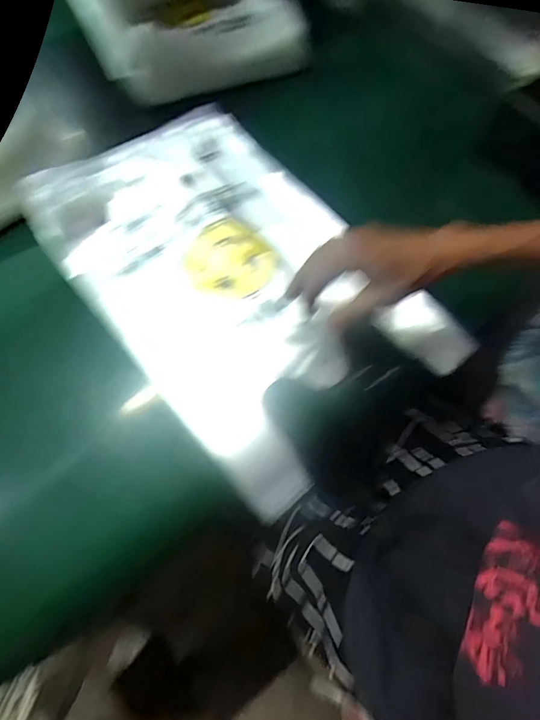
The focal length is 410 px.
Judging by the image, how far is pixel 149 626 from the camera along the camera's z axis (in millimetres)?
877

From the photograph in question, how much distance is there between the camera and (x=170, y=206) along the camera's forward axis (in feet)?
1.70

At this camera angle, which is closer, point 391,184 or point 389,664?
point 389,664

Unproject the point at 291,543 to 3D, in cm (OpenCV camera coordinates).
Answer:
(2.6, 21.9, 48.5)

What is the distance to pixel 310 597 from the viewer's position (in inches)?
17.68

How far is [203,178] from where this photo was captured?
1.757 feet

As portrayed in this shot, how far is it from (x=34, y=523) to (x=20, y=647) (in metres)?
0.12

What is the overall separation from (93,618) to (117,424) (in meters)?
0.22

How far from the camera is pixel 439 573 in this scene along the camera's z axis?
31.5cm

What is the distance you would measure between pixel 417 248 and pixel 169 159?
1.148 feet

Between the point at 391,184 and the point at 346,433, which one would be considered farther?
the point at 391,184

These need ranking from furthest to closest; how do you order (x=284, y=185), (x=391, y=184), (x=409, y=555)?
(x=391, y=184), (x=284, y=185), (x=409, y=555)

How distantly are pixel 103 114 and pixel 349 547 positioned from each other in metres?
0.69

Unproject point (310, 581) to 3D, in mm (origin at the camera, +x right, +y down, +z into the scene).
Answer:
(45, 247, 452)

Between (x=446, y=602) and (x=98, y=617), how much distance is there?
0.38 meters

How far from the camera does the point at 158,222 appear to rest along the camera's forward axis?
20.34 inches

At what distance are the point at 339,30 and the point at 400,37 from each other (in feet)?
0.72

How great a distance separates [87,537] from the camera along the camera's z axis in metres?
0.50

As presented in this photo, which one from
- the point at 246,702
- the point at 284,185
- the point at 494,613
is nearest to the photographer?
the point at 494,613

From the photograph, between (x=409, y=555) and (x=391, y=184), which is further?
(x=391, y=184)

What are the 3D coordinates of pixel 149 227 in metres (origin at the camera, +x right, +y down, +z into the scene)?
(-0.153, -0.169, 0.516)

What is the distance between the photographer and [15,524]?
48.0 cm

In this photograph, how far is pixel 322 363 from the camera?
1.491 feet
